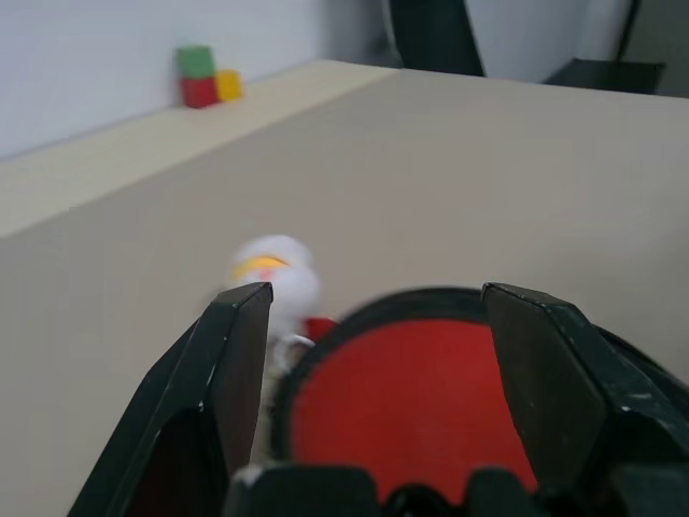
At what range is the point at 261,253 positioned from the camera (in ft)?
0.766

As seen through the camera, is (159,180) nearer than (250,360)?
No

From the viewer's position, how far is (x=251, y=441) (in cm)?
7.6

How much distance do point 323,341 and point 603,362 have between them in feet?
0.497

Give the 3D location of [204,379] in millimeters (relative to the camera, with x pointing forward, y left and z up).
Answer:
(62, 20, -17)

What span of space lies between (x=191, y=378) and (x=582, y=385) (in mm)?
59

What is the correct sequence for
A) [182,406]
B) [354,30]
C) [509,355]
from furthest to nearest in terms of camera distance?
1. [354,30]
2. [509,355]
3. [182,406]

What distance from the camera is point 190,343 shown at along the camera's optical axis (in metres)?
0.069

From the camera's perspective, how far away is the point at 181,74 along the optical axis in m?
0.628

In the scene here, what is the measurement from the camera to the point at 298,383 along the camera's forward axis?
0.187m

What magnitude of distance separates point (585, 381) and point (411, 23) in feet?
3.015

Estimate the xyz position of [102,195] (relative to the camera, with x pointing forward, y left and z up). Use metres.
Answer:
(0.418, 0.240, 0.066)

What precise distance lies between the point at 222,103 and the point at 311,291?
0.527m

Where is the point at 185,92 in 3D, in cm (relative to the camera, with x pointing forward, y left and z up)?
(63.1, 23.8, 25.6)

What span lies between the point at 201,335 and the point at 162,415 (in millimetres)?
15

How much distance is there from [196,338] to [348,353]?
0.140 metres

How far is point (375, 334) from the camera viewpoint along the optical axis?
0.694 feet

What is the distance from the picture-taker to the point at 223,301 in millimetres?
80

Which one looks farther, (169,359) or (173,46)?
(173,46)

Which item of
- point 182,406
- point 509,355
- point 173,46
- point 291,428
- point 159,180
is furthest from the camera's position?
point 173,46

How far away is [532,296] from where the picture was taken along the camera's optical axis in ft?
0.273

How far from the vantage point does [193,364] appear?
0.065 m
